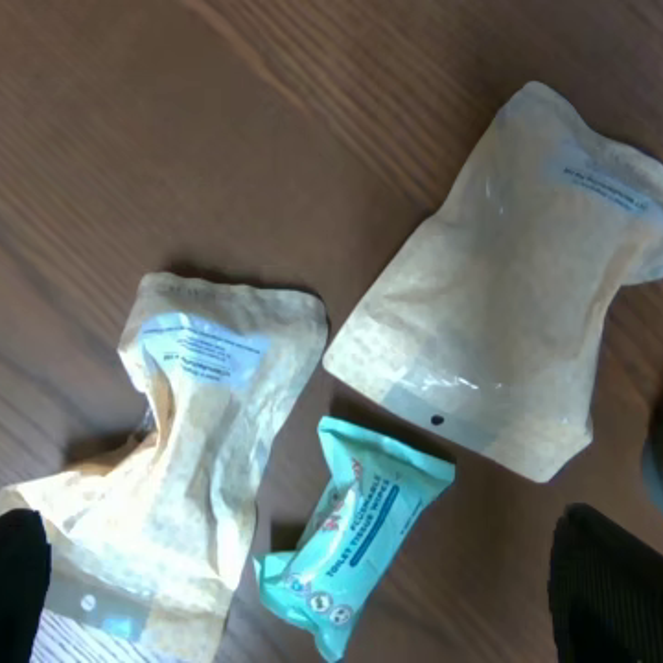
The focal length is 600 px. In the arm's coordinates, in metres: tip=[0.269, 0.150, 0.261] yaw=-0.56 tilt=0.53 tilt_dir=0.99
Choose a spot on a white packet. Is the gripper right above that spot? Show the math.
White packet: pixel (568, 221)
Spot straight below the gripper: (257, 419)
Offset right in the picture ≈ 0.169 m
Offset up in the picture ≈ 0.112 m
Picture right, in the arm's axes = (cos(yaw), sin(yaw)) = (cos(-0.56), sin(-0.56)) = (0.847, -0.531)
Picture up, in the arm's axes = (-sin(yaw), cos(yaw)) = (0.531, 0.847)
Move = offset right × picture right + offset up × picture up = 0.169 × (0.847, -0.531) + 0.112 × (0.531, 0.847) = (0.203, 0.005) m
Target = tip + move = (0.269, 0.150) + (0.203, 0.005) = (0.472, 0.155) m
Length of the move = √(0.203² + 0.005²) = 0.203 m
Lined up (within 0.02 m)? 0.203 ≥ 0.02, so no
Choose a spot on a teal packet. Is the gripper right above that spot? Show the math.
Teal packet: pixel (319, 581)
Spot straight below the gripper: (257, 419)
Offset right in the picture ≈ 0.034 m
Offset up in the picture ≈ -0.084 m
Picture right, in the arm's axes = (cos(yaw), sin(yaw)) = (cos(-0.56), sin(-0.56)) = (0.847, -0.531)
Picture up, in the arm's axes = (-sin(yaw), cos(yaw)) = (0.531, 0.847)
Move = offset right × picture right + offset up × picture up = 0.034 × (0.847, -0.531) + (-0.084) × (0.531, 0.847) = (-0.016, -0.089) m
Target = tip + move = (0.269, 0.150) + (-0.016, -0.089) = (0.253, 0.061) m
Length of the move = √((-0.016)² + (-0.089)²) = 0.090 m
Lined up (within 0.02 m)? 0.090 ≥ 0.02, so no
